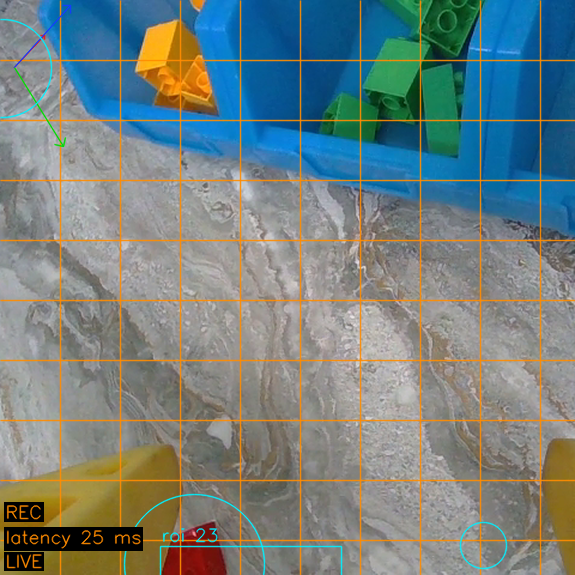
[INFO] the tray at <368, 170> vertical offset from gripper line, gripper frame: up: 18 millimetres
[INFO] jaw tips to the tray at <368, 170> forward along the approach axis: 202 millimetres
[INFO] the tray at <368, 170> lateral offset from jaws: right: 6 millimetres
